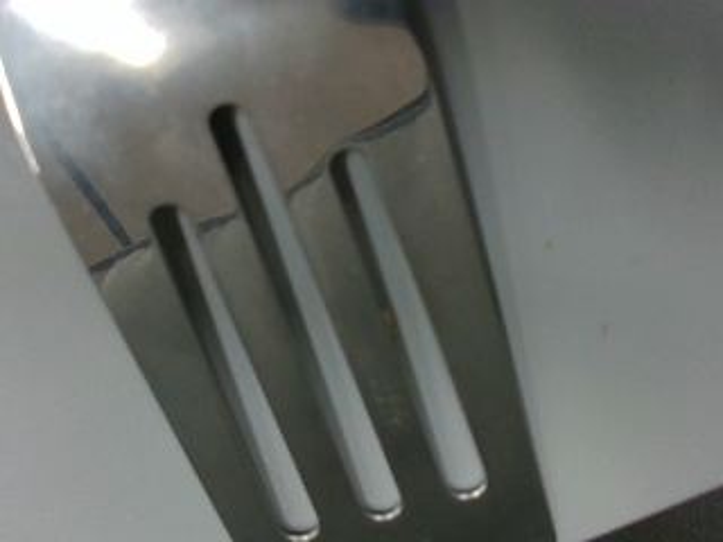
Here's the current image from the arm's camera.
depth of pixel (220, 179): 8 centimeters
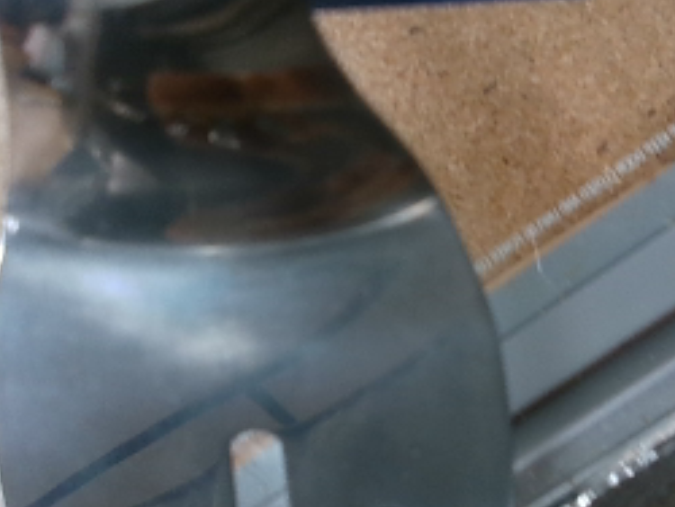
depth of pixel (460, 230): 22 centimeters
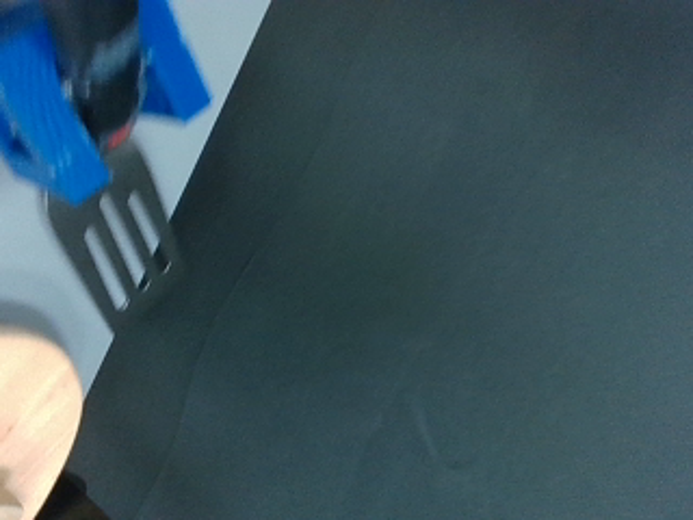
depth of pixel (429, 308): 38 centimeters
